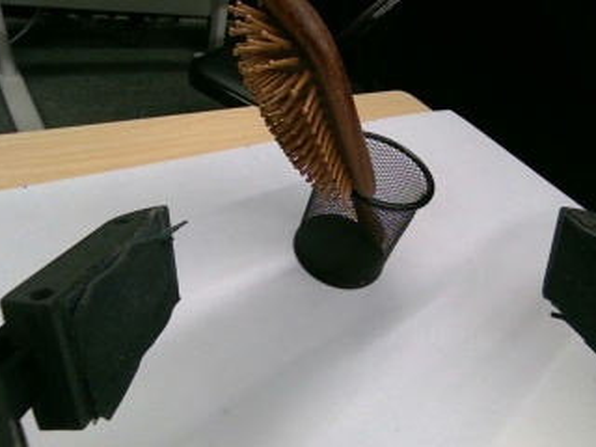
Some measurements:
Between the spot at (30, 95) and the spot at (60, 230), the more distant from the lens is the spot at (30, 95).
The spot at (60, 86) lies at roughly 4.8 ft from the camera.
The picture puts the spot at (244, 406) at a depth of 0.8 ft.
